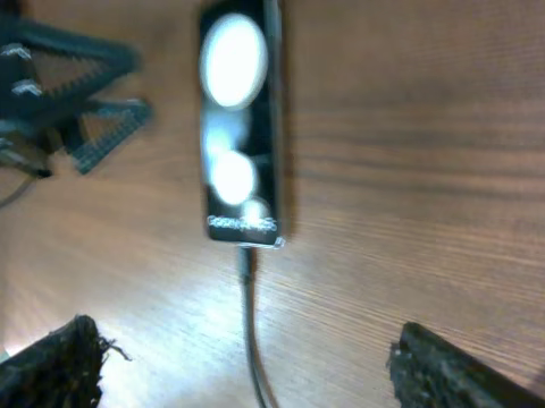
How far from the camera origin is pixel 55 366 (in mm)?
71

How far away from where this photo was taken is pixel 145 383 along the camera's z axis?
13.63 inches

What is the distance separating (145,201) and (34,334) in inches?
17.16

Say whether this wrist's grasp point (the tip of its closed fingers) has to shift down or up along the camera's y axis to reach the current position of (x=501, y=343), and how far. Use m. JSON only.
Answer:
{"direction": "down", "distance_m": 0.022}

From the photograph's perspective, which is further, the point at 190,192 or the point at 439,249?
the point at 190,192

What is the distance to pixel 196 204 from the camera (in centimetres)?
27.7

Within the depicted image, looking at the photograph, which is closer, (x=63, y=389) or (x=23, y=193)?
(x=63, y=389)

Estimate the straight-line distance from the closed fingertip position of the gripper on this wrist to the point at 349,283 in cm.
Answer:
11.1

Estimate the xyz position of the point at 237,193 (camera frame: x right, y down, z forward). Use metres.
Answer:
(-0.023, -0.007, 0.238)

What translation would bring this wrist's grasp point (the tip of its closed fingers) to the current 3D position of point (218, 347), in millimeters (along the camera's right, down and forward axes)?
(-34, 71, 175)

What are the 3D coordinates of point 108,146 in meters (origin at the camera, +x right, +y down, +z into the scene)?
(-0.138, -0.048, 0.302)

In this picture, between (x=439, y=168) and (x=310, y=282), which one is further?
(x=310, y=282)

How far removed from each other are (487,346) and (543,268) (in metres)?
0.039

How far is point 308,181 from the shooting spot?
0.209 m

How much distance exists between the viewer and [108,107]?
0.306 meters

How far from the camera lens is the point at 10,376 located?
0.060m

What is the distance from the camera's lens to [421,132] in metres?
0.168

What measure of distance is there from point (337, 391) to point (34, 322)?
573mm

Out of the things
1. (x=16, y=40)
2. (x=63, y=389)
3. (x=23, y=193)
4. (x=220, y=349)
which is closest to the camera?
(x=63, y=389)

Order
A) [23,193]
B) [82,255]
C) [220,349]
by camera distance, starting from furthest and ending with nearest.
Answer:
[23,193]
[82,255]
[220,349]

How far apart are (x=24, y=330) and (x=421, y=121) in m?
0.727

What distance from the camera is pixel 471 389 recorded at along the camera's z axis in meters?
0.065

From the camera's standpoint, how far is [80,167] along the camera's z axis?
11.64 inches

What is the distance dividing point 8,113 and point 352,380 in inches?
9.30

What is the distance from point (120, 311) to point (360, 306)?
0.902ft

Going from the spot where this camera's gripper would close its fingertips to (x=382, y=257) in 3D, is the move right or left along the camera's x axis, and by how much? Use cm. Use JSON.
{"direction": "right", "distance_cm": 5.9}

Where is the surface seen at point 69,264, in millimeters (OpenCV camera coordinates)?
(-263, 79, 461)
